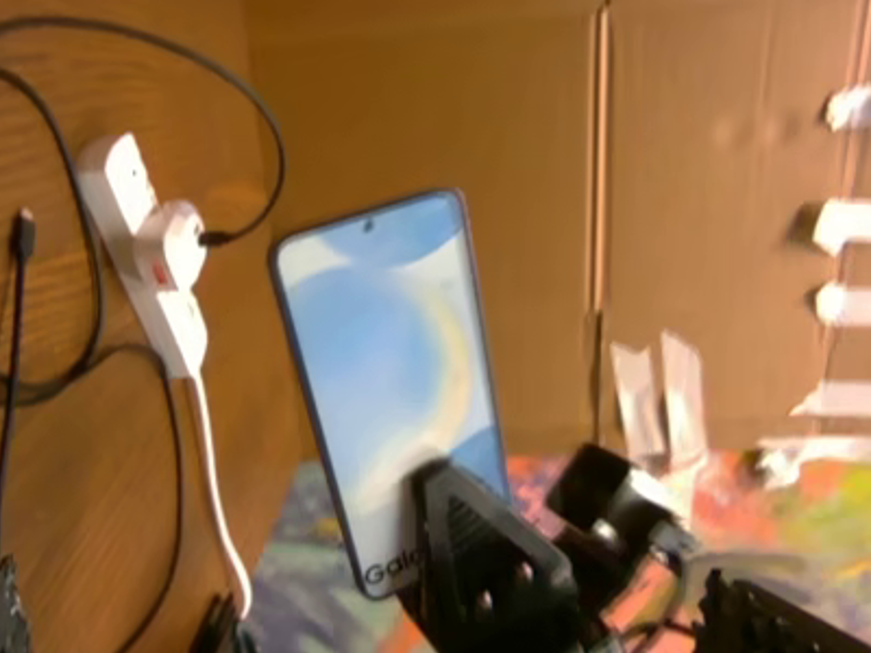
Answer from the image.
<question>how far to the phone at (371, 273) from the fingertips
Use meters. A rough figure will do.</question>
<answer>Around 0.18 meters.</answer>
